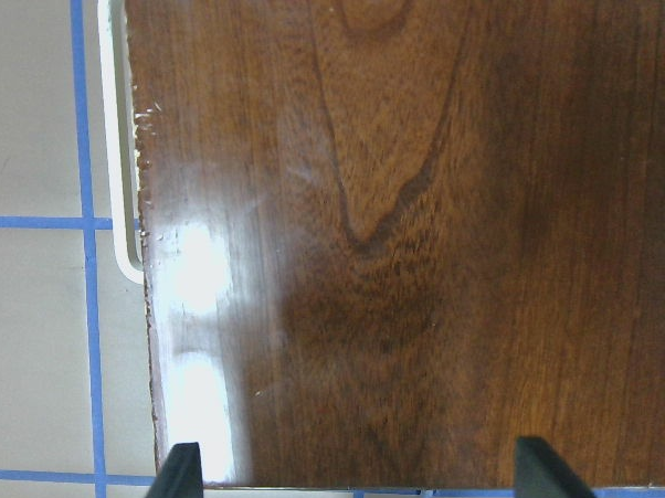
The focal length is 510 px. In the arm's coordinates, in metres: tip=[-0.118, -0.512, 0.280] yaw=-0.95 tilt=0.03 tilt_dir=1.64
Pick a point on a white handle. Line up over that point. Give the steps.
White handle: pixel (120, 215)
Where the gripper would land: (347, 375)
Offset right in the image ~ -0.122 m
Offset up in the image ~ 0.076 m
Image right, in the arm's axes = (cos(yaw), sin(yaw)) = (cos(-0.95), sin(-0.95)) = (0.582, -0.813)
Image up, in the arm's axes = (-sin(yaw), cos(yaw)) = (0.813, 0.582)
Move = offset right * image right + offset up * image up = -0.122 * (0.582, -0.813) + 0.076 * (0.813, 0.582) = (-0.009, 0.143) m
New position = tip + move = (-0.118, -0.512) + (-0.009, 0.143) = (-0.127, -0.369) m
Distance to move = sqrt((-0.009)**2 + 0.143**2) = 0.143 m
Lined up already (within 0.02 m)? 0.143 >= 0.02, so no
